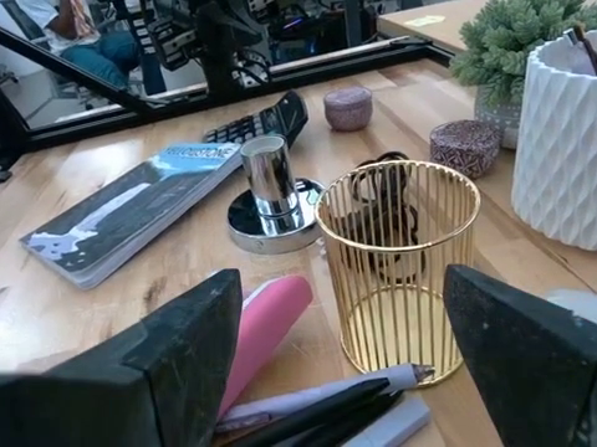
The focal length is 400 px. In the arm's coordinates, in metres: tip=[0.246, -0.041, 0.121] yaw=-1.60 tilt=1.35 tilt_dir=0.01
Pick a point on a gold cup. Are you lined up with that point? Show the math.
Gold cup: at (394, 268)
Spot straight below the gripper: below the picture
Offset right in the picture ≈ 0.022 m
Offset up in the picture ≈ 0.065 m
Picture right, in the arm's axes = (cos(yaw), sin(yaw)) = (cos(-1.60), sin(-1.60)) = (-0.029, -1.000)
Picture up, in the arm's axes = (-sin(yaw), cos(yaw)) = (1.000, -0.029)
Move = offset right · picture right + offset up · picture up = 0.022 · (-0.029, -1.000) + 0.065 · (1.000, -0.029) = (0.064, -0.024) m
New position = tip + move = (0.246, -0.041) + (0.064, -0.024) = (0.310, -0.065) m
Length of the move = √(0.064² + (-0.024)²) = 0.068 m
Lined up (within 0.02 m)? 0.068 ≥ 0.02, so no
